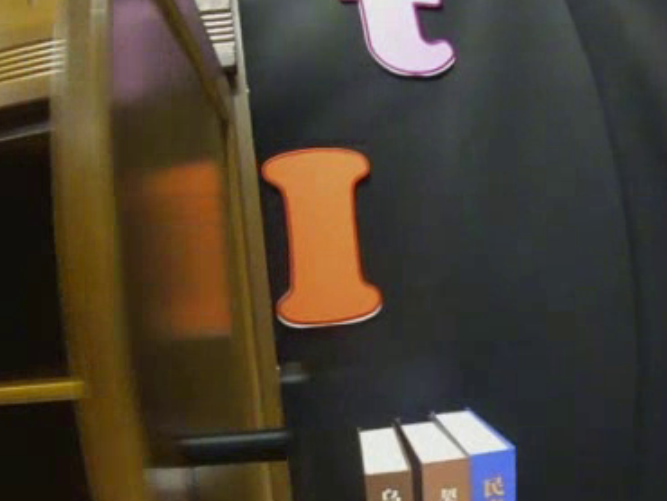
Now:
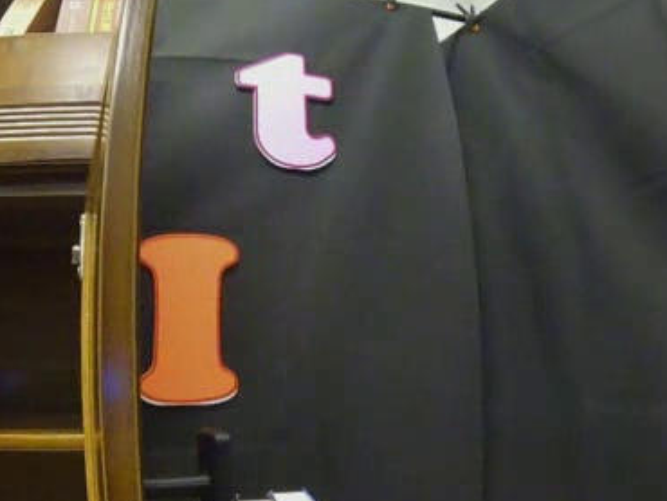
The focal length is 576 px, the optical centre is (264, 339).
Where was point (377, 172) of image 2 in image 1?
[498, 76]
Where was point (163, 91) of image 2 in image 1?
[259, 11]
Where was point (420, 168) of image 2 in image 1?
[544, 70]
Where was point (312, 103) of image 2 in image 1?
[421, 10]
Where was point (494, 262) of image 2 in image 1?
[633, 165]
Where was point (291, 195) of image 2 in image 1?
[413, 103]
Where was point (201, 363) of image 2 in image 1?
[341, 280]
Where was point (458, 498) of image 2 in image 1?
[614, 416]
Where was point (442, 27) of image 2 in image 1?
out of view
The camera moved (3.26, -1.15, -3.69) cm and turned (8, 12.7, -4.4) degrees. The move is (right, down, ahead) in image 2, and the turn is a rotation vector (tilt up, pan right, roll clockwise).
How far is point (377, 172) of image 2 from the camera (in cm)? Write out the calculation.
In image 1: (498, 76)
Lens distortion: too large to triangulate
Depth by eye ≈ 104.3 cm
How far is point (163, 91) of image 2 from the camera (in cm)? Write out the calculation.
In image 1: (259, 11)
Lens distortion: too large to triangulate
Depth by eye ≈ 100.6 cm
